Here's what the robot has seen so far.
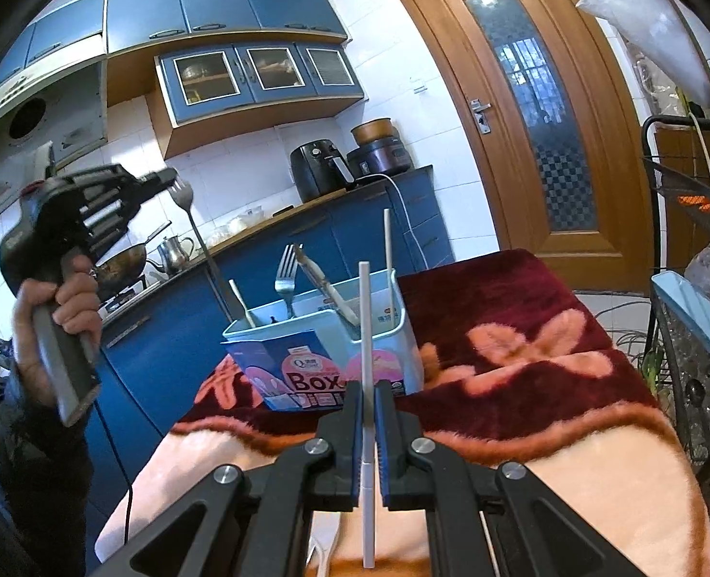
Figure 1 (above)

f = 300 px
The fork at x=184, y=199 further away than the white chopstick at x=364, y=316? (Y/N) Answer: Y
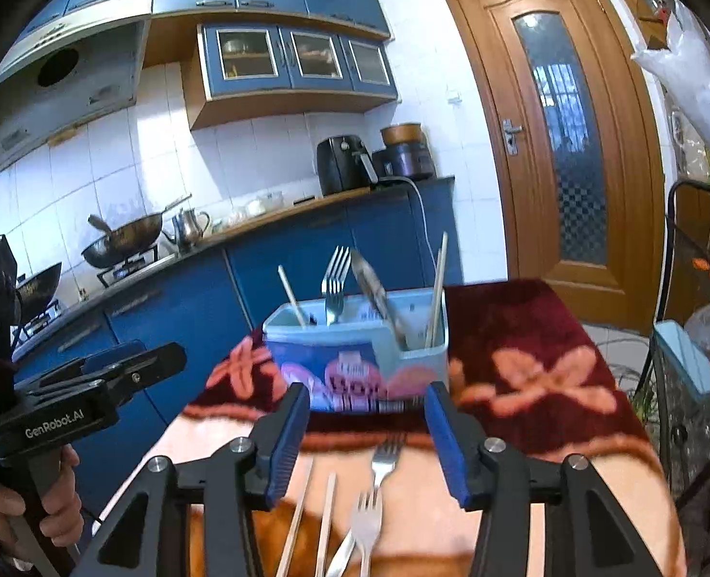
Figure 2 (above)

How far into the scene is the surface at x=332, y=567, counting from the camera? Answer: 5.6 in
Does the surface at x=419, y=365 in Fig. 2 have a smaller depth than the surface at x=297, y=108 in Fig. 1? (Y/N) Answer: Y
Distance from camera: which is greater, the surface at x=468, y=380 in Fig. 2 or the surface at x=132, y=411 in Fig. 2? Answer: the surface at x=132, y=411 in Fig. 2
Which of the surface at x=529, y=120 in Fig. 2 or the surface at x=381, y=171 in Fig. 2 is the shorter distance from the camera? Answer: the surface at x=529, y=120 in Fig. 2
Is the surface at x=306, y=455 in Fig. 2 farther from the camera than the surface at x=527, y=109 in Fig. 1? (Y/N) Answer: N
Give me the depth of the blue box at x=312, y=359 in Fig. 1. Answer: 10.1 in
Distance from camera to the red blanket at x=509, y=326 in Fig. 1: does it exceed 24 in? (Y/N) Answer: N
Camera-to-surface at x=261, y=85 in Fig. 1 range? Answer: 41.4 in
